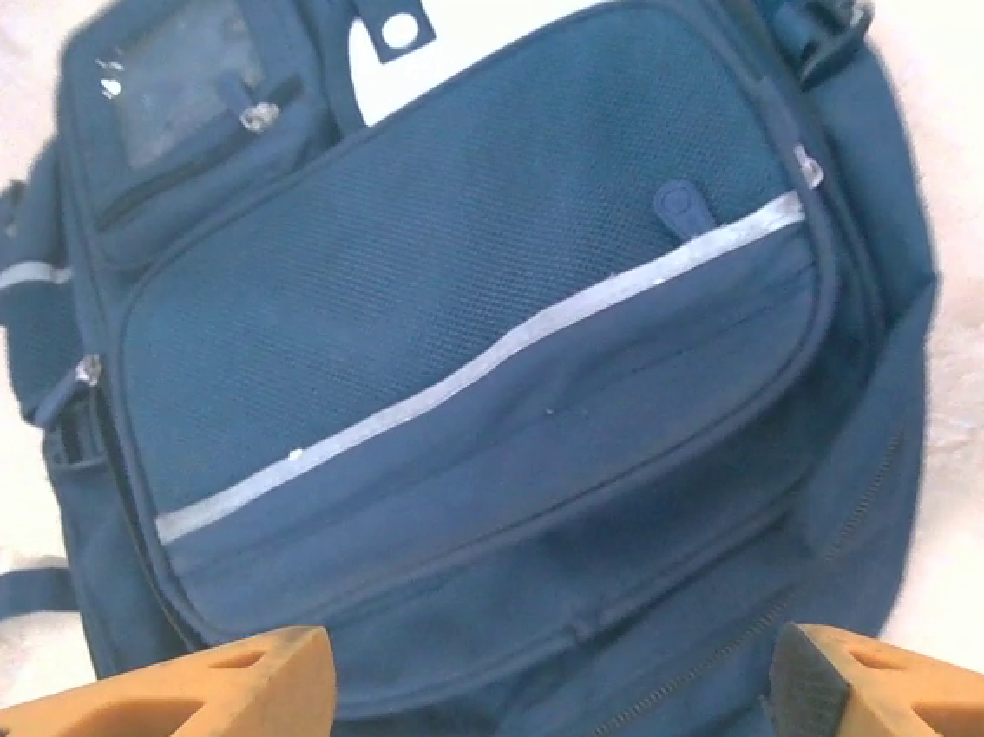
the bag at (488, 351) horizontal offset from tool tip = 0.021m left
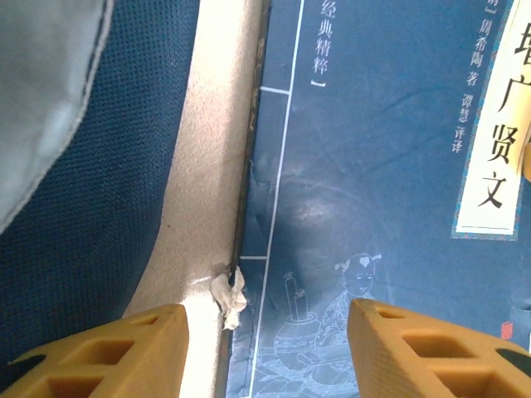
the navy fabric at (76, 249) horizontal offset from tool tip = 0.048m left
